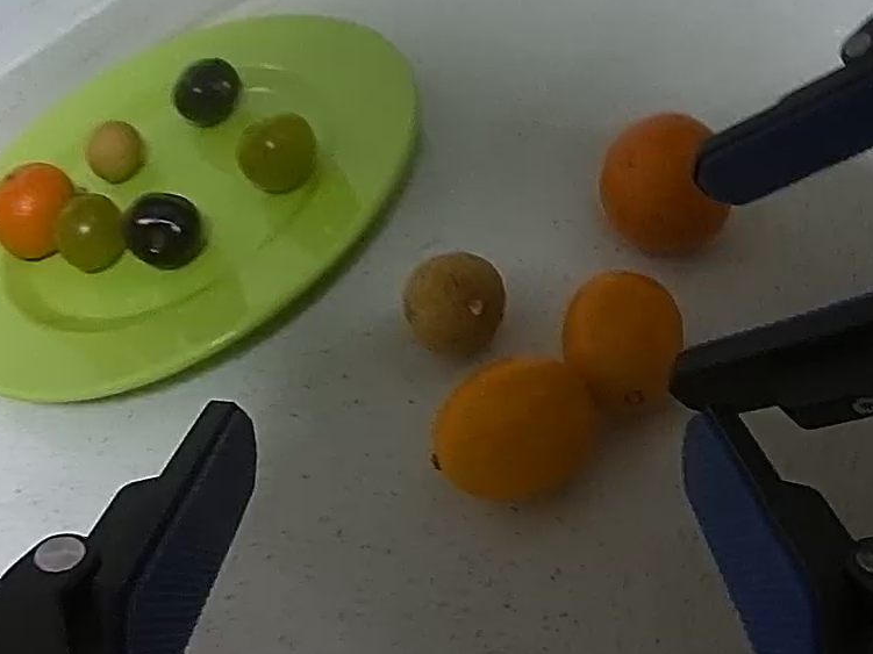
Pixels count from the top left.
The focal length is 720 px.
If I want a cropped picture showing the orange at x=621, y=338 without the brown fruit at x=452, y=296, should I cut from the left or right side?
left

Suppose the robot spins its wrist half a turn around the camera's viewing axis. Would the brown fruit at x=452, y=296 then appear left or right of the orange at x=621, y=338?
right

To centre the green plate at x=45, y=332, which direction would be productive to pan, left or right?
left

